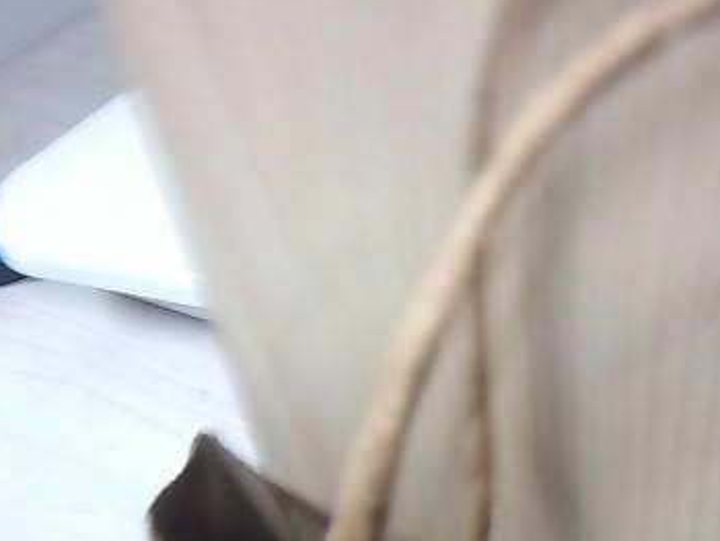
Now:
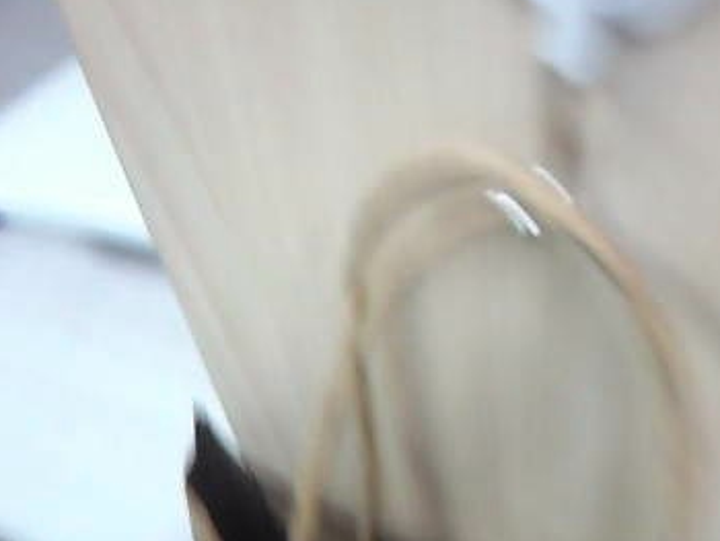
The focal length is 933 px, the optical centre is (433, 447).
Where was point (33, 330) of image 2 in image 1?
[50, 398]
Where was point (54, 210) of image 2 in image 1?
[78, 267]
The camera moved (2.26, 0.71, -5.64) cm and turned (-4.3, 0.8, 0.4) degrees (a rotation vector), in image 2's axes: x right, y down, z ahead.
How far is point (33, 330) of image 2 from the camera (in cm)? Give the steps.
In image 1: (50, 398)
Lens distortion: small
Without the rotation = (50, 398) rotated by (4.3, -0.8, -0.4) degrees = (31, 330)
Disparity in x = 31 - 33 = -2 px, too small to triangulate
Estimated depth ≈ 48.4 cm
